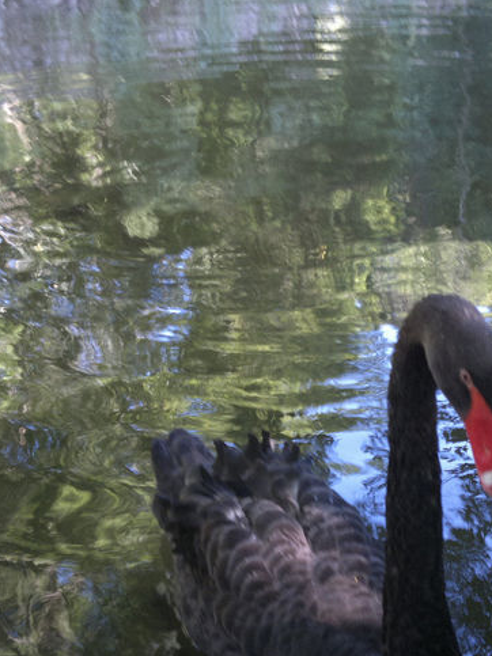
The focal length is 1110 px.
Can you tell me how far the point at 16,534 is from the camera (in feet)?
10.1

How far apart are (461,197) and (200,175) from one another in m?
1.40

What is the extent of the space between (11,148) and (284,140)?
1.61 meters

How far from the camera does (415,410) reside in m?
2.07

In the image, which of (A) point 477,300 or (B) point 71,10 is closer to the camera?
(A) point 477,300

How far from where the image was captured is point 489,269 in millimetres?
4759

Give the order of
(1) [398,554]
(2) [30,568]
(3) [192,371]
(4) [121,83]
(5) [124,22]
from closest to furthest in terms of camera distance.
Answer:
(1) [398,554]
(2) [30,568]
(3) [192,371]
(4) [121,83]
(5) [124,22]

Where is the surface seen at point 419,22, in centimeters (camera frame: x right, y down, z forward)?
(156, -274, 1008)

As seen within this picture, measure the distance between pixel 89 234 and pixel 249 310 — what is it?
1155 millimetres

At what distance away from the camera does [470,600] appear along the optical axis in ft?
9.08

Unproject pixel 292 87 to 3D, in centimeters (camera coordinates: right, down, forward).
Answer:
(33, -169, 790)

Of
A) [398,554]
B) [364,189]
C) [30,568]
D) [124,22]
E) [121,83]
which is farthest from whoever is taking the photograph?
[124,22]

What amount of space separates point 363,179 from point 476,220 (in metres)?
0.83

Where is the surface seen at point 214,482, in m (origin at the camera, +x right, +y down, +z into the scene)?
(-0.08, 0.39, 2.78)

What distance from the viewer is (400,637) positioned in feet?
6.87

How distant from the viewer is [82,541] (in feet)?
10.1

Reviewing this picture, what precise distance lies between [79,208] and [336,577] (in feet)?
11.2

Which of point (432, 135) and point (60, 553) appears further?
point (432, 135)

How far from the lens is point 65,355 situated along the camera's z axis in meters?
4.09

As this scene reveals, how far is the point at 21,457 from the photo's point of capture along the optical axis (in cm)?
345

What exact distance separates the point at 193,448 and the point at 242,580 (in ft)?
1.90

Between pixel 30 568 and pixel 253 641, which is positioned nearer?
pixel 253 641

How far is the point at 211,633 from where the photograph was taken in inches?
102
